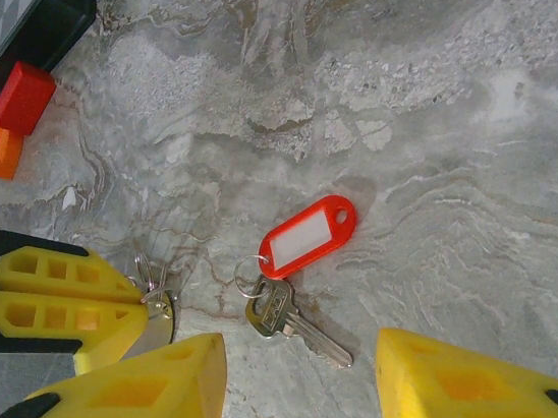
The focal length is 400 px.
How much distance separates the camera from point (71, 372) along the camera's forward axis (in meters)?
0.164

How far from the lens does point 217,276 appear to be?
19.0 centimetres

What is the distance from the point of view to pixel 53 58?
1.266 ft

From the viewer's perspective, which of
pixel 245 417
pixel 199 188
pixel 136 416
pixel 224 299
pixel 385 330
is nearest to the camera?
pixel 136 416

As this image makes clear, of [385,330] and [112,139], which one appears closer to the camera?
[385,330]

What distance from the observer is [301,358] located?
0.498ft

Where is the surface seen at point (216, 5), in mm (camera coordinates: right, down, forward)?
(-38, -123, 238)

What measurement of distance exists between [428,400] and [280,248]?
10.9cm

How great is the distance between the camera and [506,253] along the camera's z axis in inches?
4.49

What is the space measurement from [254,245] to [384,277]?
0.210 feet

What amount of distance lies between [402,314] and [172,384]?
0.085m

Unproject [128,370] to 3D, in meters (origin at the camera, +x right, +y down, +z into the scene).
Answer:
(-0.028, 0.030, 0.075)

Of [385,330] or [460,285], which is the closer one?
[385,330]

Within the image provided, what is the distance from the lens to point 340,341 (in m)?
0.143

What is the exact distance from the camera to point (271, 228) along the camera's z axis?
0.175m

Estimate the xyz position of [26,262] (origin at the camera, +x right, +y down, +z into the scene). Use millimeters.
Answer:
(-106, 23, 171)

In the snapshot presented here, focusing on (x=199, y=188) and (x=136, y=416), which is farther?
(x=199, y=188)

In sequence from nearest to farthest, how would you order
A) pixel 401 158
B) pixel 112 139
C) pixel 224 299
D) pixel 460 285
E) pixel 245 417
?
pixel 460 285
pixel 401 158
pixel 245 417
pixel 224 299
pixel 112 139

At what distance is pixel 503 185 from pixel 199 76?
0.178 metres

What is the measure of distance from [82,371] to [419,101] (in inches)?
6.57

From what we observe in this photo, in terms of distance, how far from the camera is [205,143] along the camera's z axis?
8.53 inches

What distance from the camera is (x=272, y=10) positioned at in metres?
0.204

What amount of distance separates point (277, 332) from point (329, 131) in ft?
0.277
